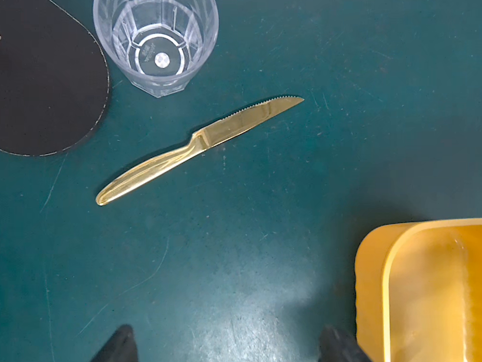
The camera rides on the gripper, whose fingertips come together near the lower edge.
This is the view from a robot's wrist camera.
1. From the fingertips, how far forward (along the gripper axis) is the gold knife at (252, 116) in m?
0.245 meters
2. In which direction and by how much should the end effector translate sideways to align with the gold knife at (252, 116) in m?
right by 0.018 meters
